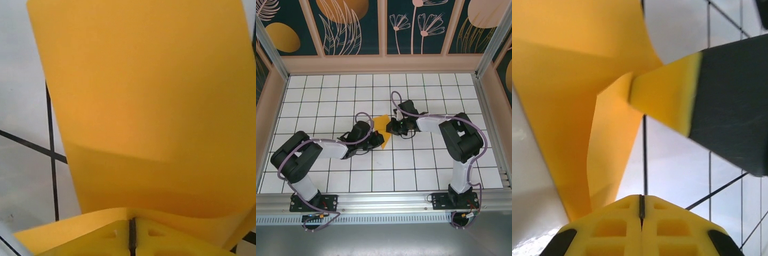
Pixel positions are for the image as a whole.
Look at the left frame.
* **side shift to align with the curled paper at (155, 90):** right: 0.8cm
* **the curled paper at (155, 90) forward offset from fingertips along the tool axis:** 2.4cm
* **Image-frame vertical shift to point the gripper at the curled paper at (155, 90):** up
